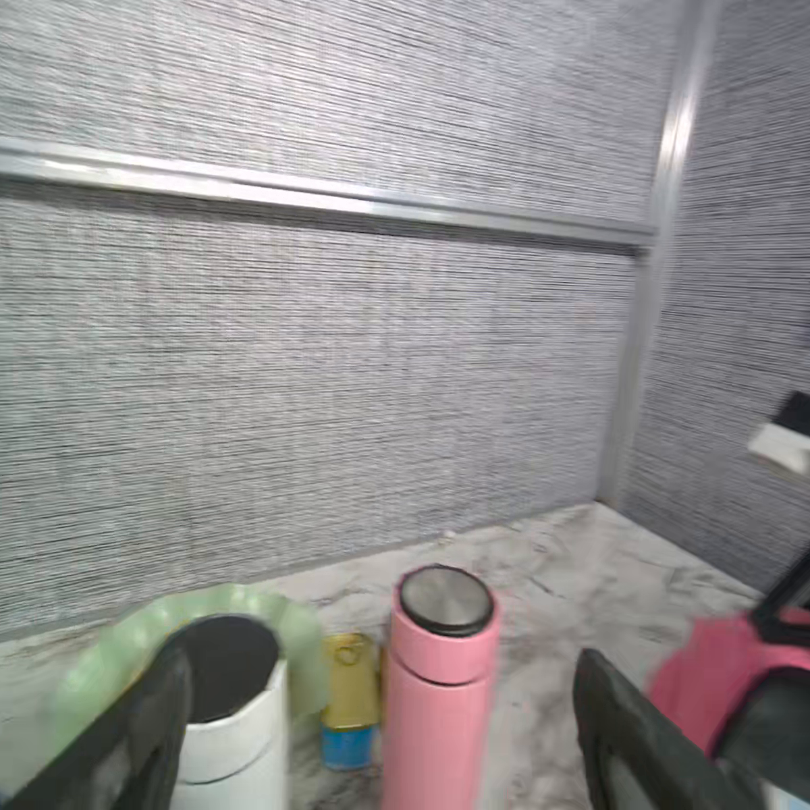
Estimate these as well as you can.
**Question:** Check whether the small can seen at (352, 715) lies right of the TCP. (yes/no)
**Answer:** No

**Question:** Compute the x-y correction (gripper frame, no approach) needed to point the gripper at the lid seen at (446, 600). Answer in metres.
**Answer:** 0.043 right and 0.120 down

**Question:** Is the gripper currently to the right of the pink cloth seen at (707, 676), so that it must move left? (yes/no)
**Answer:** No

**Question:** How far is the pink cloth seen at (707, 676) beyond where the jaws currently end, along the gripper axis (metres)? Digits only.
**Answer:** 0.106

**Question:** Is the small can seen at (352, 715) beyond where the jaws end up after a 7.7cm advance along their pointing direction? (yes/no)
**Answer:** Yes

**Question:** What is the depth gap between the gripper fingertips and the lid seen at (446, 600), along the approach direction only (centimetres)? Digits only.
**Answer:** 12.5

